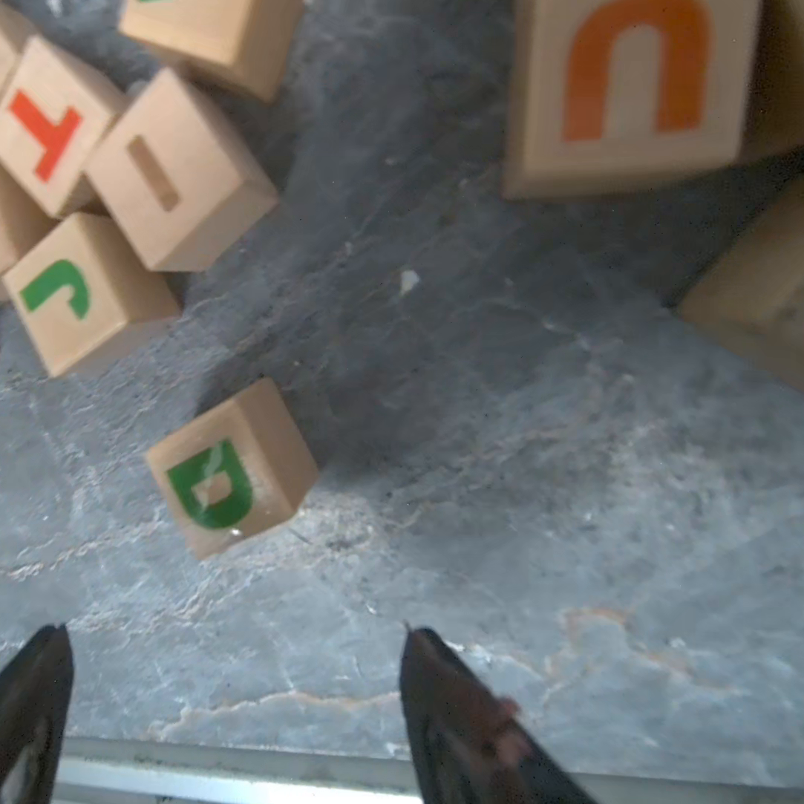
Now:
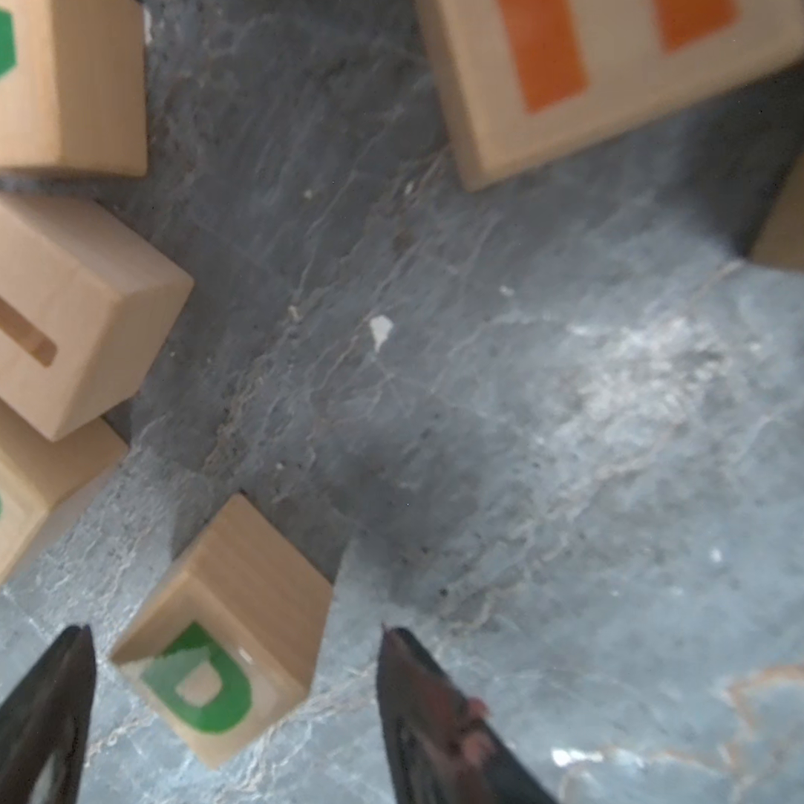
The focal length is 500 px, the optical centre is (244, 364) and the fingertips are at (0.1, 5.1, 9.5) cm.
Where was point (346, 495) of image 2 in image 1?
[341, 400]
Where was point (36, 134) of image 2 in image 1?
[221, 38]
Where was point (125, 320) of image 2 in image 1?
[235, 200]
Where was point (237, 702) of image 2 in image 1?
[238, 508]
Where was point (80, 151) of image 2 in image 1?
[244, 64]
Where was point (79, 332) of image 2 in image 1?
[202, 193]
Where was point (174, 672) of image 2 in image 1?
[194, 475]
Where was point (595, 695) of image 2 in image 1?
[473, 600]
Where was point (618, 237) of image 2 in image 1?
[594, 266]
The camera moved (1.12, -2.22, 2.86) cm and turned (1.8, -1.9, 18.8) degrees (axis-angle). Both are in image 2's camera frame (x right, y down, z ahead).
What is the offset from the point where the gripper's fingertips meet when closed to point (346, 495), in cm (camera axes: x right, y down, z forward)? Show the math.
Match in image 1: (341, 400)
Lens distortion: small
Without the rotation = (341, 400) rotated by (-1.8, 1.9, -18.8) degrees = (367, 380)
Disparity in y = 380 - 495 = -115 px
Pixels from centre = 380 - 364 = 16 px
Depth = (focal length · move down - pixels from centre · move ahead) / disparity = (500 · (-2.22) - 16 · 2.86) / (-115) = (-1110 - 45.76) / (-115) = -1155.76 / (-115) = 10.1 cm
Right of the camera ≈ 2.1 cm
Down from the camera ≈ 2.5 cm
From the fingertips = (right, down, depth) - fingertips = (2.1, 2.5, 10.1) - (0.1, 5.1, 9.5) = (2.0, -2.6, 0.6) cm
Is that point where the fingertips would close? no
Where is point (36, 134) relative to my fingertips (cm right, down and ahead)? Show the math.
Match in image 1: (221, 38)
Lens distortion: small, but non-square pixels can throw off triangulation
Estimated depth ≈ 7.6 cm
Right of the camera ≈ -3.2 cm
Down from the camera ≈ -3.3 cm
From the fingertips = (right, down, depth) - fingertips = (-3.2, -3.3, 7.6) - (0.1, 5.1, 9.5) = (-3.3, -8.4, -1.9) cm
Is that point where the fingertips would close? no
